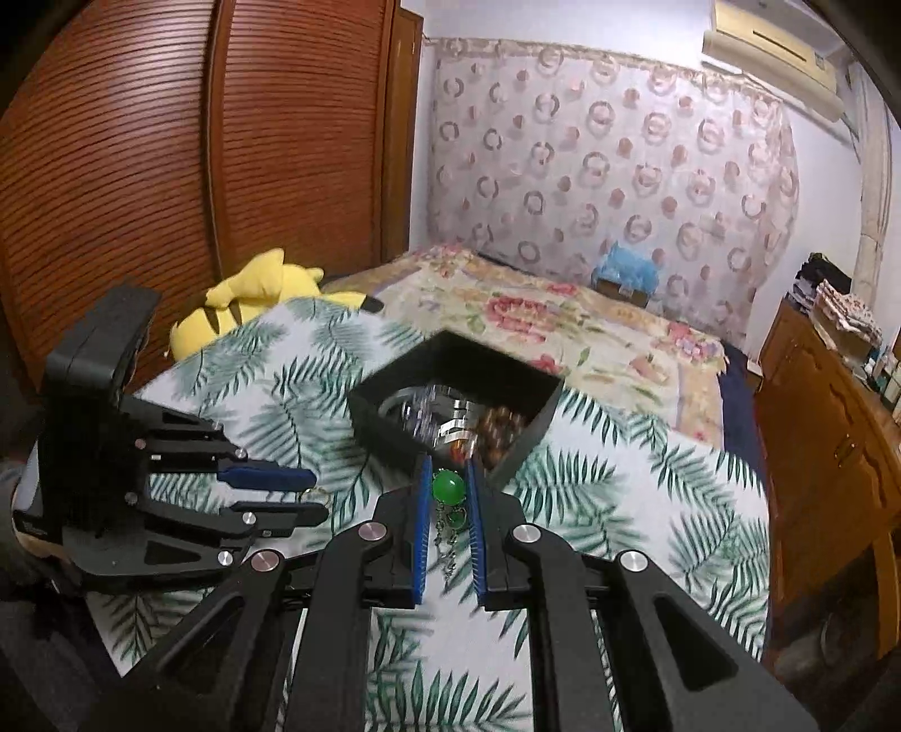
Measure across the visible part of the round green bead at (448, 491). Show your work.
Actual size ≈ 1.2 cm
Endpoints: (448, 469), (448, 505)
Apparent size = 505 − 469 = 36 px
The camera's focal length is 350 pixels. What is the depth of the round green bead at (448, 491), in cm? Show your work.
Distance from the camera = focal length × actual size / apparent size = 350 × 1.2 / 36 = 11.7 cm
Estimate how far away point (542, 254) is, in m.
2.004
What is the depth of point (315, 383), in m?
0.349
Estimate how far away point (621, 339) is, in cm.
106.4
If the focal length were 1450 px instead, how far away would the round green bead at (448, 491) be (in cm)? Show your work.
Distance from the camera = focal length × actual size / apparent size = 1450 × 1.2 / 36 = 48.3 cm
